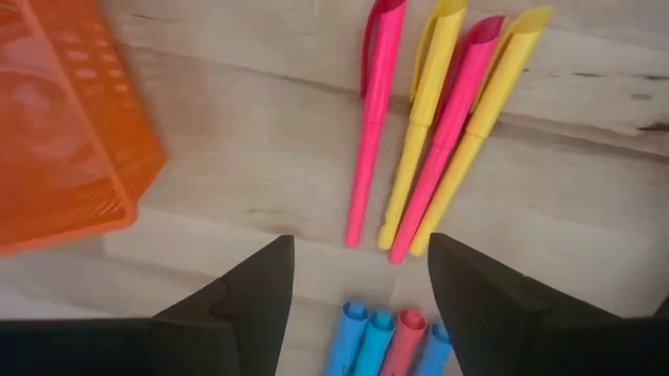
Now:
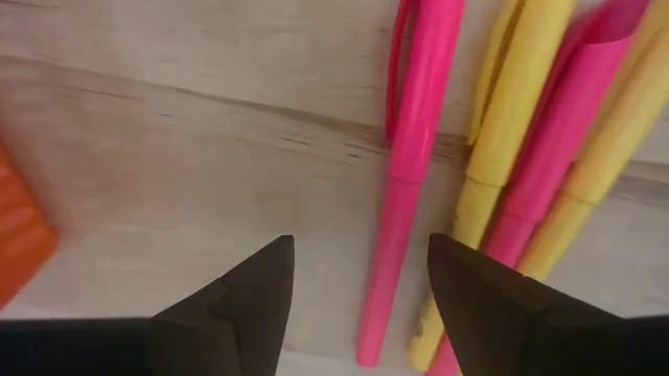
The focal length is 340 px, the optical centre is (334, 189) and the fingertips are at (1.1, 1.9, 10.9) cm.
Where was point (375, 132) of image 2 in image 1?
[356, 94]
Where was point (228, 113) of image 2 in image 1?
[272, 82]
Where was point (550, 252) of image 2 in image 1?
[460, 168]
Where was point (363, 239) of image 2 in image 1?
[350, 160]
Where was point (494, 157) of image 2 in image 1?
[424, 109]
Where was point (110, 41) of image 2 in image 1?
[203, 39]
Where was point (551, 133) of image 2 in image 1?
[455, 95]
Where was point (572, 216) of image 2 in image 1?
[471, 145]
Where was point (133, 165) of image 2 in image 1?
[214, 114]
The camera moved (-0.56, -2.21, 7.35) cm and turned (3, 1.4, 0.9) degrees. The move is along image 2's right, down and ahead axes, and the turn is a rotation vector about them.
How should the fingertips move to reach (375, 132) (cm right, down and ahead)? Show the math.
In image 1: (356, 94)
Lens distortion: small
Without the rotation = (356, 94) rotated by (-3, -1.4, -0.9) degrees = (346, 113)
Parallax in x = 346 − 375 = -29 px
Pixels from centre = 346 − 334 = 12 px
Depth = (focal length × move right − pixels from centre × move ahead) ÷ parallax = (340 × (-0.56) − 12 × 7.35) ÷ (-29) = (-190.4 − 88.2) ÷ (-29) = -278.6 ÷ (-29) = 9.6 cm
Right of the camera = (x − centre x) × depth ÷ focal length = (375 − 334) × 9.6 ÷ 340 = 1.2 cm
Down from the camera = (y − centre y) × depth ÷ focal length = (132 − 189) × 9.6 ÷ 340 = -1.6 cm
From the fingertips = (right, down, depth) − fingertips = (1.2, -1.6, 9.6) − (1.1, 1.9, 10.9) = (0.1, -3.5, -1.3) cm
Between the fingers? no
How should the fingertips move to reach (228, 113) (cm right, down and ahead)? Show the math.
In image 1: (272, 82)
Lens distortion: small
Without the rotation = (272, 82) rotated by (-3, -1.4, -0.9) degrees = (263, 102)
Parallax in x = 263 − 228 = 35 px
Pixels from centre = 263 − 334 = -71 px
Depth = (focal length × move right − pixels from centre × move ahead) ÷ parallax = (340 × (-0.56) − (-71) × 7.35) ÷ 35 = (-190.4 − (-521.85)) ÷ 35 = 331.45 ÷ 35 = 9.5 cm
Right of the camera = (x − centre x) × depth ÷ focal length = (228 − 334) × 9.5 ÷ 340 = -3.0 cm
Down from the camera = (y − centre y) × depth ÷ focal length = (113 − 189) × 9.5 ÷ 340 = -2.1 cm
From the fingertips = (right, down, depth) − fingertips = (-3.0, -2.1, 9.5) − (1.1, 1.9, 10.9) = (-4.1, -4.0, -1.4) cm
Between the fingers? no
